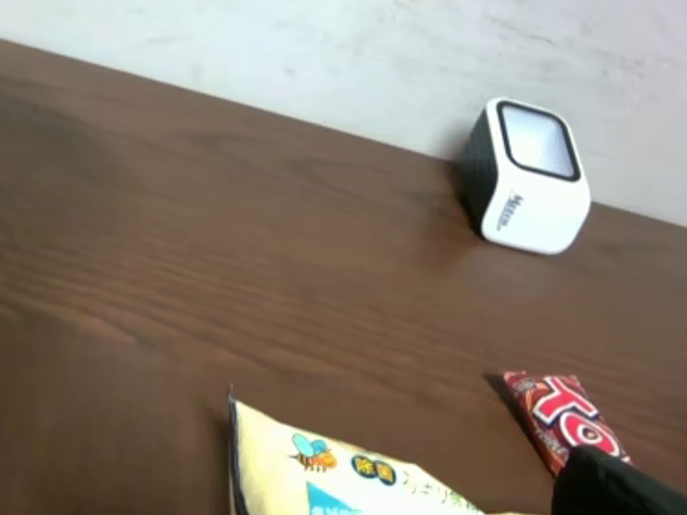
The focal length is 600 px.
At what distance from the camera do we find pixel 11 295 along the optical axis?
29.0cm

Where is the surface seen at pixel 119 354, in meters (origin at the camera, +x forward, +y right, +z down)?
(0.287, -0.113, 0.049)

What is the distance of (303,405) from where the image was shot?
0.307 meters

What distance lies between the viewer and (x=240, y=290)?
36.0cm

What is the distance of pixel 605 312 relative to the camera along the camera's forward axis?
1.628 feet

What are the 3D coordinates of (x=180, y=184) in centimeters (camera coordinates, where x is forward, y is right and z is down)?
(42.6, -12.0, -5.4)

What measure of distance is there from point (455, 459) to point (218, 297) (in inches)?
6.21

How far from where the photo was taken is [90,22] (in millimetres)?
517

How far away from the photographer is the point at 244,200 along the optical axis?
439 mm

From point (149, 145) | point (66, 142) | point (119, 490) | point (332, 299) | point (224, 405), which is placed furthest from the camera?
point (149, 145)

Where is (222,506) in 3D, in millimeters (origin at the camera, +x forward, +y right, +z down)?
(247, -52, 106)

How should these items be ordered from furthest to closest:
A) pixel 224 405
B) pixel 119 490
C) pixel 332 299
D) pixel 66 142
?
pixel 66 142 > pixel 332 299 > pixel 224 405 > pixel 119 490

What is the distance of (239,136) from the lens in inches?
20.36

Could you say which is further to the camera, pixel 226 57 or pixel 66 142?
pixel 226 57

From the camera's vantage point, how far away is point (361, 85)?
0.574m

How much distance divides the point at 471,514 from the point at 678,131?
1.735 feet

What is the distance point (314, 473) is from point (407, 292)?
8.82 inches

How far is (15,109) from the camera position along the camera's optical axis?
1.407 feet

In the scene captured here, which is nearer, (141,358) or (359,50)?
(141,358)

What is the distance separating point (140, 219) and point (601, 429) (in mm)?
300

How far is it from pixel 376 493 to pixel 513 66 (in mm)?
470

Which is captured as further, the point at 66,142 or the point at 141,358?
the point at 66,142

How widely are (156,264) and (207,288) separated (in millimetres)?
35
